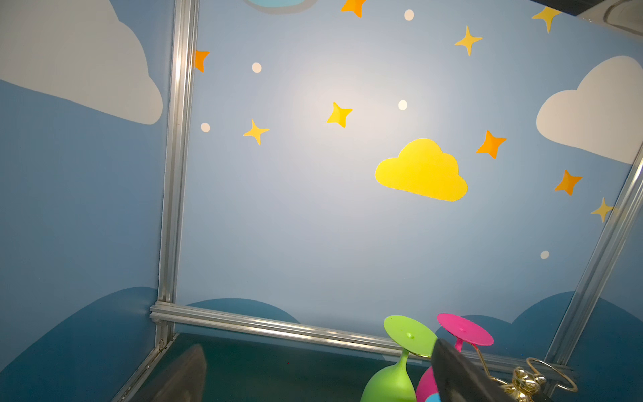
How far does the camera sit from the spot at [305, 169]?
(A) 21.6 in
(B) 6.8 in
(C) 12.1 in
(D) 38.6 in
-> A
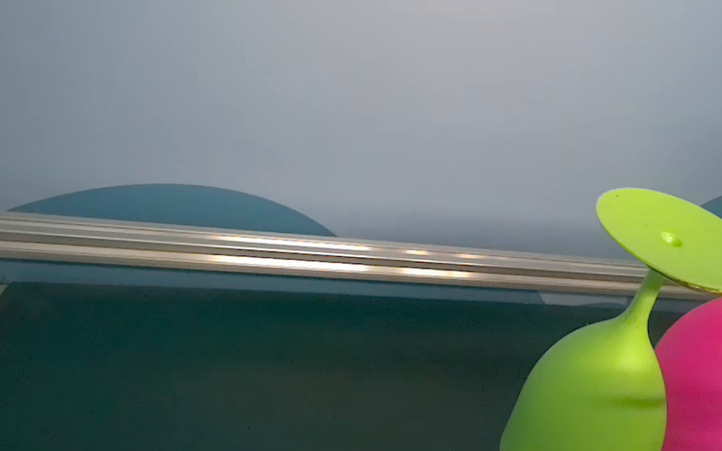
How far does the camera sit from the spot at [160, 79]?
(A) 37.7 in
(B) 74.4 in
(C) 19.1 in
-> C
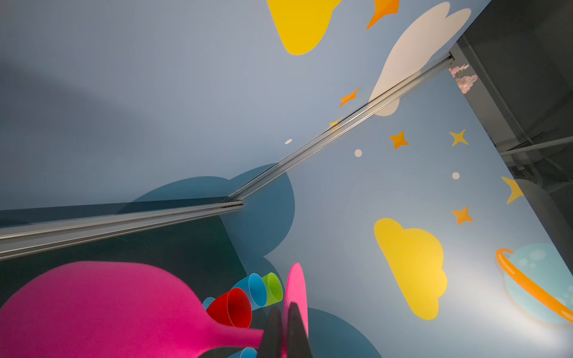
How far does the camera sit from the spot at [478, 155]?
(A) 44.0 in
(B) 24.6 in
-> B
